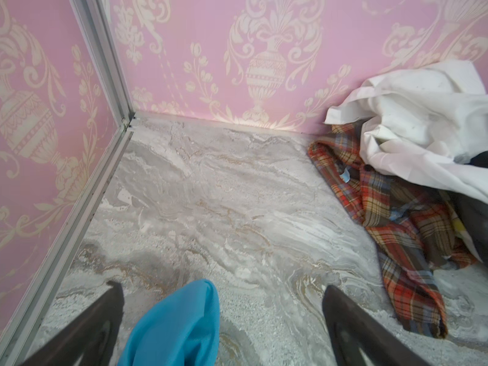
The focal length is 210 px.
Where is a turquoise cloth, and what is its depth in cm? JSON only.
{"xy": [175, 334], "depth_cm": 18.1}
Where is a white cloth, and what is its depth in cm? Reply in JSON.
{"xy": [437, 121], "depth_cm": 33.8}
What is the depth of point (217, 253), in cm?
32.0
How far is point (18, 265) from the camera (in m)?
0.29
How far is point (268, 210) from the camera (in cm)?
37.1
